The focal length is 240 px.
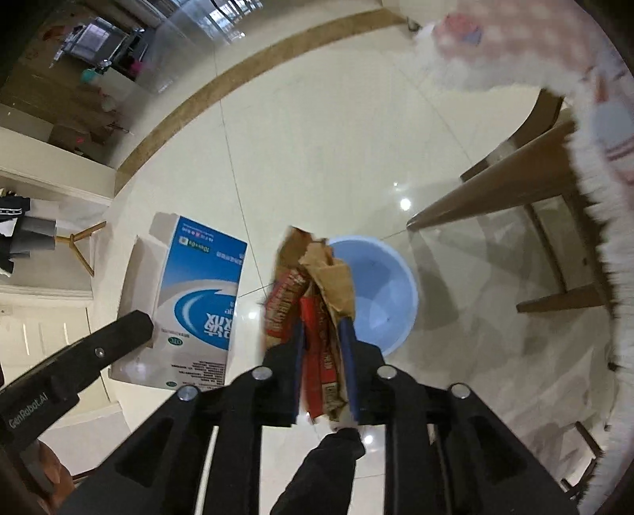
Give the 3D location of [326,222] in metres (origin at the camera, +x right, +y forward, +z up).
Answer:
(0.023, 0.748, 0.135)

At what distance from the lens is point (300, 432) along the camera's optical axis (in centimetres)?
72.3

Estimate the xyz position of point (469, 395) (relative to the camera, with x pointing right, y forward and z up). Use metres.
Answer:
(0.050, 0.061, -0.043)

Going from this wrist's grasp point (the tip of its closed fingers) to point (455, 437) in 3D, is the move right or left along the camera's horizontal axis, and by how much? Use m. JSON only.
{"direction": "right", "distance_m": 0.039}

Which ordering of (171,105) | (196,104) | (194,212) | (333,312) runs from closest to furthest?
1. (333,312)
2. (194,212)
3. (196,104)
4. (171,105)

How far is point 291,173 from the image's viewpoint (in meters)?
0.800

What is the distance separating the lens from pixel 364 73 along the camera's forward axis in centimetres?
75.9

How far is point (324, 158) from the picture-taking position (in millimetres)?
770

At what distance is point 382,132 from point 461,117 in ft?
1.018

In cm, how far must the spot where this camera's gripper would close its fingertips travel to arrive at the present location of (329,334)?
0.6

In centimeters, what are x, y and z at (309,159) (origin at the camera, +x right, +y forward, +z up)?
(-3.4, 78.6, 36.6)

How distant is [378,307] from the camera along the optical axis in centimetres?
64.9

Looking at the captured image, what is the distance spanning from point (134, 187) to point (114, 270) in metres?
0.528

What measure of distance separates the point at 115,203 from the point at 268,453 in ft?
5.674

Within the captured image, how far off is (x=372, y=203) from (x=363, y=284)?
248 mm

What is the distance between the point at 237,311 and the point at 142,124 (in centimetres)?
164.6

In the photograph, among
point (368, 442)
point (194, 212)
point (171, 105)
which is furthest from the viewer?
point (171, 105)

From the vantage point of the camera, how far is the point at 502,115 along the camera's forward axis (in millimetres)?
592

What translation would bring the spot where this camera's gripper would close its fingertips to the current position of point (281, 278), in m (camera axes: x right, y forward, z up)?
(-0.023, 0.013, 0.029)

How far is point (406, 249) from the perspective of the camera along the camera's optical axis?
0.674m

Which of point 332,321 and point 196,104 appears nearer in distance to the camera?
point 332,321

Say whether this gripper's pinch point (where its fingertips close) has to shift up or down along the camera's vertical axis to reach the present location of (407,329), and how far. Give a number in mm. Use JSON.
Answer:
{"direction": "down", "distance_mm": 79}

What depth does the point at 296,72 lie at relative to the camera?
851 mm

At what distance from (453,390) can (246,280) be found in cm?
80.5

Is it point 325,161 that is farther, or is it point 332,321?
point 325,161

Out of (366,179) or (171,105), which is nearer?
(366,179)

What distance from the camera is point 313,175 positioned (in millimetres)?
775
